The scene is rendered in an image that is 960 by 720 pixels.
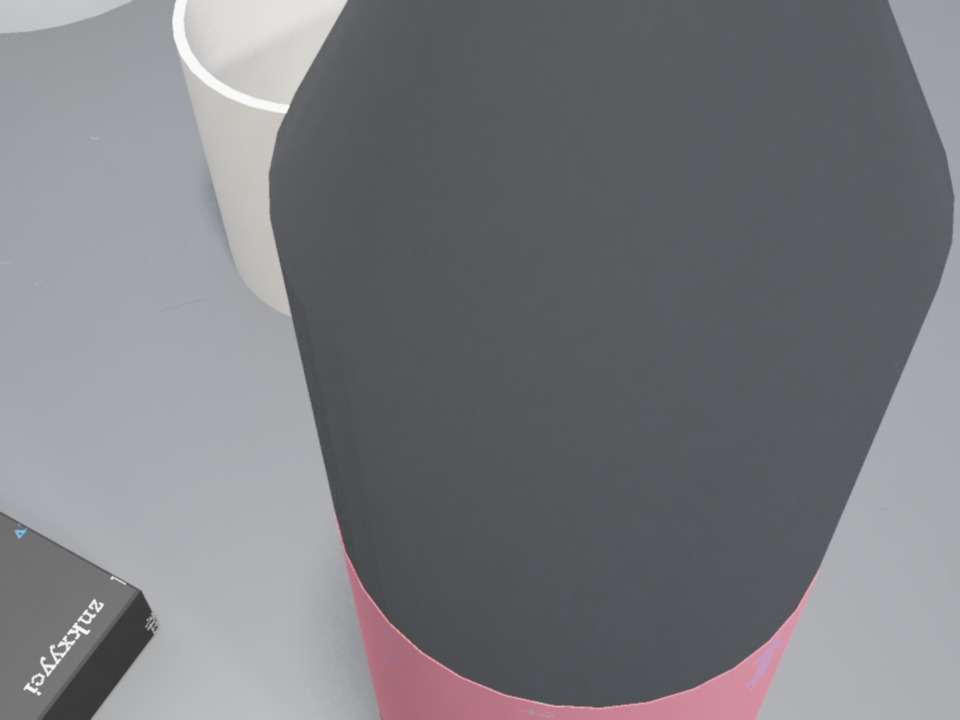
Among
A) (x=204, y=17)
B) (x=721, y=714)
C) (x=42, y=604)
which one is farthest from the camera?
(x=204, y=17)

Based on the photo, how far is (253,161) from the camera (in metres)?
0.390

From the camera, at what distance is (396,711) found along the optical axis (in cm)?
26.0

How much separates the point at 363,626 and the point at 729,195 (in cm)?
13.9

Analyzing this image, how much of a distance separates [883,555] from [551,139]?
0.977ft

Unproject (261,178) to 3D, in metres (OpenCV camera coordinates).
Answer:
(-0.065, -0.054, 0.395)

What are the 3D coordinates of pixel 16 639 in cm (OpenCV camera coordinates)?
(-12.5, 7.5, 35.7)

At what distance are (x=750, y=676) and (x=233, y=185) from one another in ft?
0.804

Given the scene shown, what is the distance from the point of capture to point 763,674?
0.234m

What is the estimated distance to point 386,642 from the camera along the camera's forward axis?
230mm

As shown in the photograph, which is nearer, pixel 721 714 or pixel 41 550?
pixel 721 714

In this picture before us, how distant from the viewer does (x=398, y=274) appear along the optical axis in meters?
0.147

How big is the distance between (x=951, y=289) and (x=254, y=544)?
0.815 feet

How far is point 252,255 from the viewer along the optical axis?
0.435m

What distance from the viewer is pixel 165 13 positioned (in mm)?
543

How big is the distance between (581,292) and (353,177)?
30mm

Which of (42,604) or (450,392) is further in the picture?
(42,604)

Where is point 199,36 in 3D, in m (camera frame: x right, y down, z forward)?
(-0.087, -0.100, 0.411)

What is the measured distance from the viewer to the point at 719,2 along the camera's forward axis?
125mm

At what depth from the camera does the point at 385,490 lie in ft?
0.580

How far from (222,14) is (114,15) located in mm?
142

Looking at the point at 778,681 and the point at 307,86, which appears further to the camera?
the point at 778,681

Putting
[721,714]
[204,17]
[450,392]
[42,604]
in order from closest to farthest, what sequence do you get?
[450,392] → [721,714] → [42,604] → [204,17]
